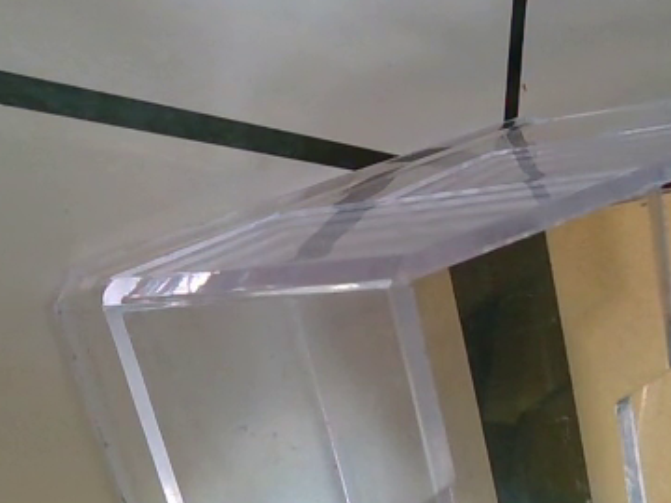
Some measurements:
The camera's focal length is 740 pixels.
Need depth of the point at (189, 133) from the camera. 4.1 inches.
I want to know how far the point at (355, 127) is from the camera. 4.8 inches.
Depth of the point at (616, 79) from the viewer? 6.5 inches.
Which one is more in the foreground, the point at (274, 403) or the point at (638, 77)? The point at (274, 403).
